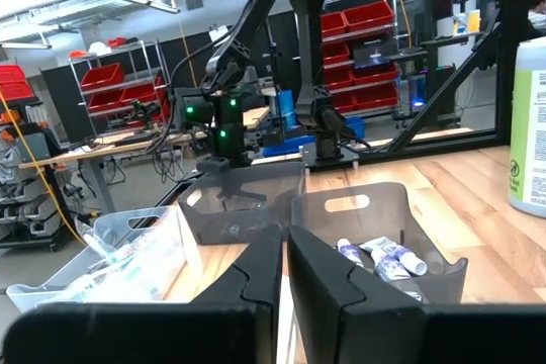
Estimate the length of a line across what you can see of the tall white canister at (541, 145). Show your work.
Physical span ~ 21.3 cm
Opposite edges: (541, 37), (541, 216)
Span in the image = 216 - 37 = 179 px
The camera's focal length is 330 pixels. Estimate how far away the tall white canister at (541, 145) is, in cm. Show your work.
Distance from the camera = focal length * physical span / span in the image = 330 * 21.3 / 179 = 39.3 cm
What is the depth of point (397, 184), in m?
0.400
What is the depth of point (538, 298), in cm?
30.3
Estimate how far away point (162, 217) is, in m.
0.464
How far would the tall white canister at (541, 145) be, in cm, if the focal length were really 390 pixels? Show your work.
Distance from the camera = focal length * physical span / span in the image = 390 * 21.3 / 179 = 46.4 cm
